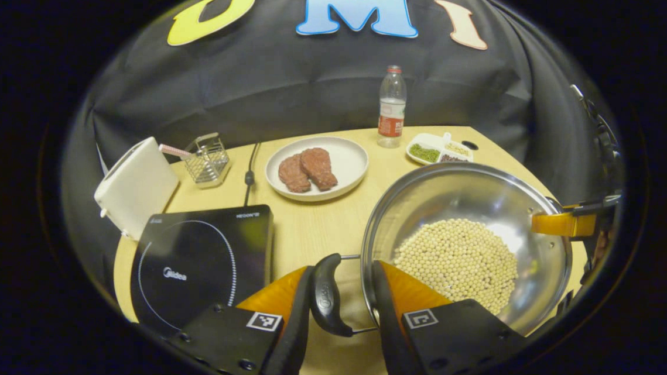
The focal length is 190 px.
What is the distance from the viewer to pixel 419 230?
226 millimetres

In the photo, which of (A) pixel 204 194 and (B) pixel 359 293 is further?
(A) pixel 204 194

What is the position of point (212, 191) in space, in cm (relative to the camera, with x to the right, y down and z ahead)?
(-28.6, 1.2, 37.6)

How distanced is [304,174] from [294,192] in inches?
1.96

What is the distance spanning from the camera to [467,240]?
0.659ft

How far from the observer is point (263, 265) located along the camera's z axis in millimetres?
182

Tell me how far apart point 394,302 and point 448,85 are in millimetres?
664

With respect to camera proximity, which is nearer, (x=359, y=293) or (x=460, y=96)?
(x=359, y=293)

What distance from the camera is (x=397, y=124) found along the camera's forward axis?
0.396 m

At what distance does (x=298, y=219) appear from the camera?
30.5 cm

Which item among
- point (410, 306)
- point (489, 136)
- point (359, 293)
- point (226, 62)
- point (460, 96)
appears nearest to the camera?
point (410, 306)

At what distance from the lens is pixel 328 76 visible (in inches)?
16.41

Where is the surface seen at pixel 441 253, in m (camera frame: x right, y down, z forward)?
(0.138, 0.097, 0.196)

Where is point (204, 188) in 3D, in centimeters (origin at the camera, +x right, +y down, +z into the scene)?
(-32.5, 0.5, 38.7)

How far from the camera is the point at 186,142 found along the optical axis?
1.494 ft

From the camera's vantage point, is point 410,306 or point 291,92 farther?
point 291,92

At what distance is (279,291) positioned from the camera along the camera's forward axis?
102 millimetres

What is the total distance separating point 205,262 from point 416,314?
0.768 feet

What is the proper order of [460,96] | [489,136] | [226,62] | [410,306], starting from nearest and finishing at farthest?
[410,306]
[226,62]
[460,96]
[489,136]

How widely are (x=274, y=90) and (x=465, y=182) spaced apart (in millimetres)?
497

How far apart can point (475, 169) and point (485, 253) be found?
13.5 centimetres

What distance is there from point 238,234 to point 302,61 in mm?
475

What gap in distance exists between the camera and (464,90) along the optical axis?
0.442 m
